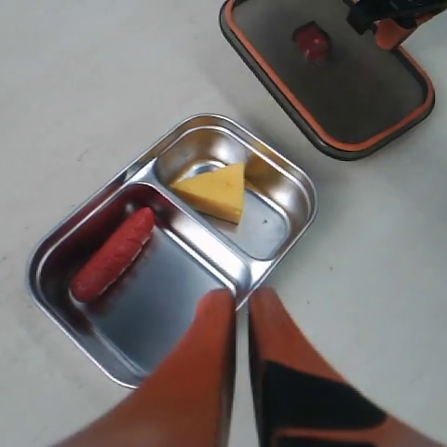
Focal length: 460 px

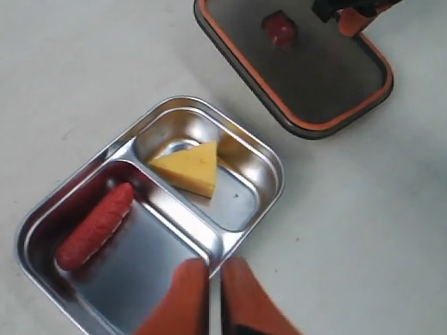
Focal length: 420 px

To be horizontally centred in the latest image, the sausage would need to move right.
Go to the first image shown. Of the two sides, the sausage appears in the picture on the left.
